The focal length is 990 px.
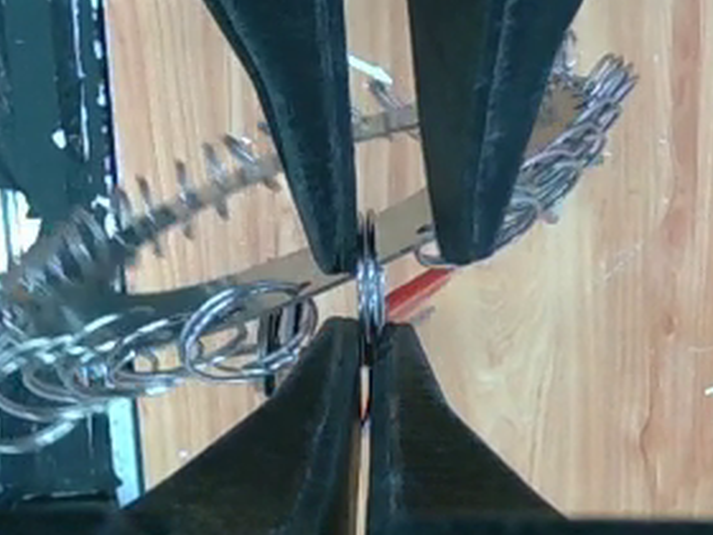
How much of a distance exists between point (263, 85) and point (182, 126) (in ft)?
1.142

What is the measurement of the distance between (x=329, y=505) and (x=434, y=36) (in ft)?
0.212

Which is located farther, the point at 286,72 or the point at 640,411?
the point at 640,411

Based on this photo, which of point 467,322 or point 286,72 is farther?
point 467,322

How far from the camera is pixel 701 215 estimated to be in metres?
0.478

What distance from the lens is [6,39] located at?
43.0 centimetres

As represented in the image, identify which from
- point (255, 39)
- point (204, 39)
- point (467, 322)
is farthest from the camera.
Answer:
point (467, 322)

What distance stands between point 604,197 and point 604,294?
48mm

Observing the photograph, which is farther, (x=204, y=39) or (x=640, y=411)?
(x=640, y=411)

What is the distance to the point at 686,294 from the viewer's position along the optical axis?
19.18 inches

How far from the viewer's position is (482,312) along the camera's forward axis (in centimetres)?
47.9

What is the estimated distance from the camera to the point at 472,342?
0.482m

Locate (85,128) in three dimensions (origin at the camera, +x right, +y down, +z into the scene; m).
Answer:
(-0.119, -0.062, 0.442)

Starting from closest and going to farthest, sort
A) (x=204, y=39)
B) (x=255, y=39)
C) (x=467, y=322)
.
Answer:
(x=255, y=39) < (x=204, y=39) < (x=467, y=322)

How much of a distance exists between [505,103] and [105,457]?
15.95 inches

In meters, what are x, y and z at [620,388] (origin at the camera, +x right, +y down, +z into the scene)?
(0.133, 0.061, 0.496)

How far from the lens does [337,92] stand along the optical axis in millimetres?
109

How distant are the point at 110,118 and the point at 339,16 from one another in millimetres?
362

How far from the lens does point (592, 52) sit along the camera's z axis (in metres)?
0.455

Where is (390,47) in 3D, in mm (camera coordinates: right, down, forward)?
(16, -100, 446)

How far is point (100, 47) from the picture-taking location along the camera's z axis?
43.5cm

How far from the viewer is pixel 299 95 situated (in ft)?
0.350

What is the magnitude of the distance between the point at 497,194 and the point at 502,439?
1.261ft
